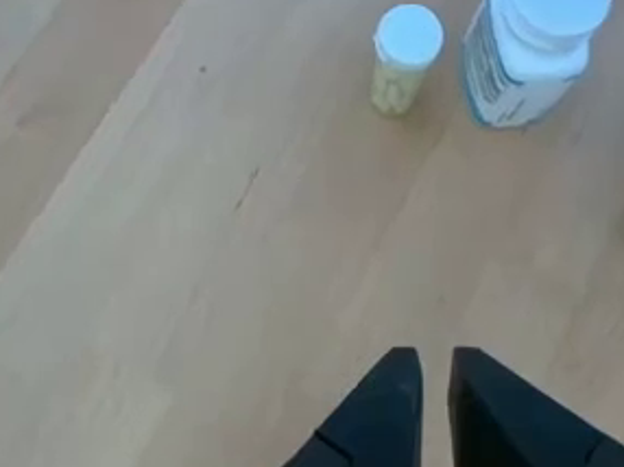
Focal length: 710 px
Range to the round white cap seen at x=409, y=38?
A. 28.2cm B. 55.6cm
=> A
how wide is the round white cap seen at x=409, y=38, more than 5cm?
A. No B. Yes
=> A
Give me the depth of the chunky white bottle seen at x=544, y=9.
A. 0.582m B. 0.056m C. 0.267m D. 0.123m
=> C
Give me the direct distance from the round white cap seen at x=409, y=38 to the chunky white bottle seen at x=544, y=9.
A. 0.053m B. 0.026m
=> A
